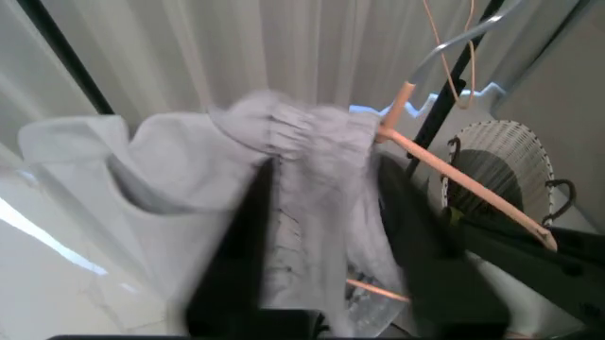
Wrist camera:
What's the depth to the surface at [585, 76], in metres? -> 1.22
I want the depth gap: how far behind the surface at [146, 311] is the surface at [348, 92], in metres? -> 0.30
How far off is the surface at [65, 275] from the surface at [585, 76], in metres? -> 2.17
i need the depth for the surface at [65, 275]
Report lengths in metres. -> 1.13
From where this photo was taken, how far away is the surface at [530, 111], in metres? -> 1.45
